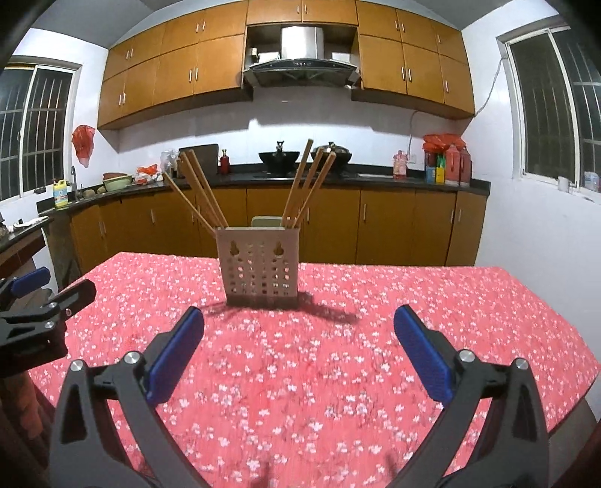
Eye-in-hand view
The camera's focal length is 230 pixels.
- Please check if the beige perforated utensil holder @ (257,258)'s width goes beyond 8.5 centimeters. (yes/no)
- yes
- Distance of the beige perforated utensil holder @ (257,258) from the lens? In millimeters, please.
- It's about 353 millimeters away.
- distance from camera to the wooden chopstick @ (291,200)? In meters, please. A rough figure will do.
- Looks like 0.32 meters.
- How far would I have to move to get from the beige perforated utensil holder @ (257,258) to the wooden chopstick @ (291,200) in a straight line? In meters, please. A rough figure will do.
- roughly 0.10 meters
